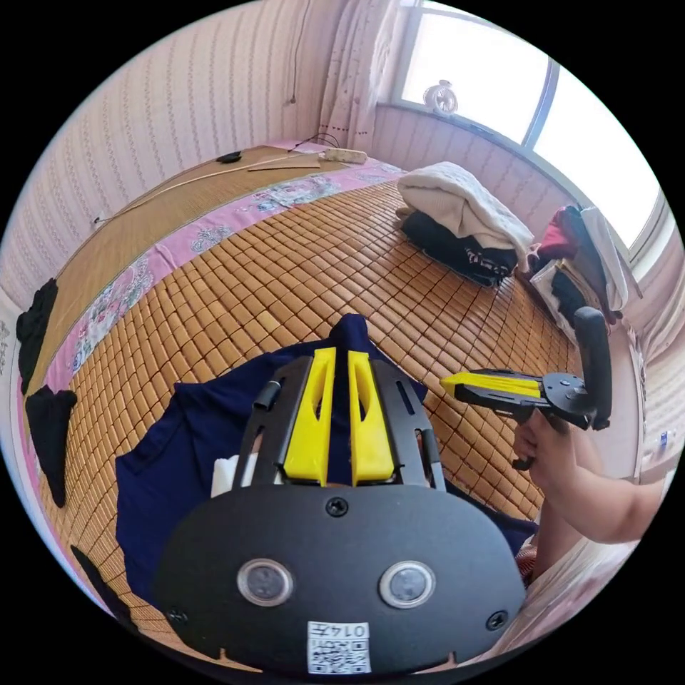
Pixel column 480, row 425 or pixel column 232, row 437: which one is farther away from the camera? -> pixel column 480, row 425
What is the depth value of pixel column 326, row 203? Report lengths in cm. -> 54.9
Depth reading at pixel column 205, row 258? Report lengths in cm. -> 39.8
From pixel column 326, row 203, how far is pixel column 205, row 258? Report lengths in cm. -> 41.0
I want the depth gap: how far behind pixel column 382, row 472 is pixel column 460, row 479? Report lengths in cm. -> 18.3
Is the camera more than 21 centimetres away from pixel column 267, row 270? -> Yes.
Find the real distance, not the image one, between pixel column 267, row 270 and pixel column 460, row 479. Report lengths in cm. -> 52.9
